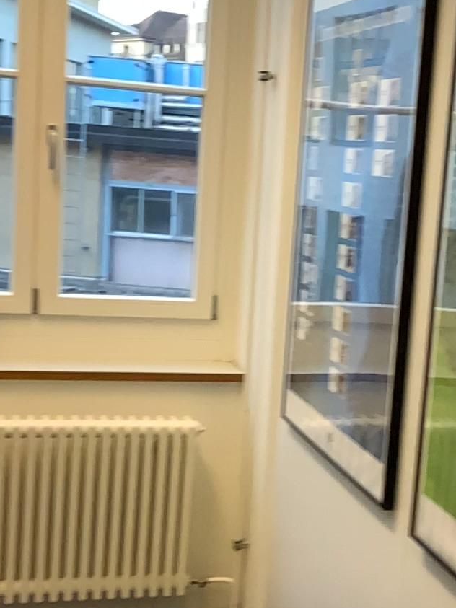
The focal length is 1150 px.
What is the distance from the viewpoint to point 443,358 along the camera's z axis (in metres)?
2.40

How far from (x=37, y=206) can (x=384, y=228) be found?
1543mm

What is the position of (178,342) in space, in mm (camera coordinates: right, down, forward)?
(-169, 133, 4033)

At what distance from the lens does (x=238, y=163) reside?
12.8 feet

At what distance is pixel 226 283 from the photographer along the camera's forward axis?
3998 mm

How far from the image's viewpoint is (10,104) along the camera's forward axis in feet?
12.7

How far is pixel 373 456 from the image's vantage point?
9.14 feet

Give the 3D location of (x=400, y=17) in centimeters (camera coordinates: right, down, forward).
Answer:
(40, -67, 269)

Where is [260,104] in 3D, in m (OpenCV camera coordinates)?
(0.11, -0.65, 3.79)

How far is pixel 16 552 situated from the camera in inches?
150

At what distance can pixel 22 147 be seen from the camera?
3.88 meters

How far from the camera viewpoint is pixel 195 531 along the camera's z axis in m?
3.94

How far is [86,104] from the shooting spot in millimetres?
3951
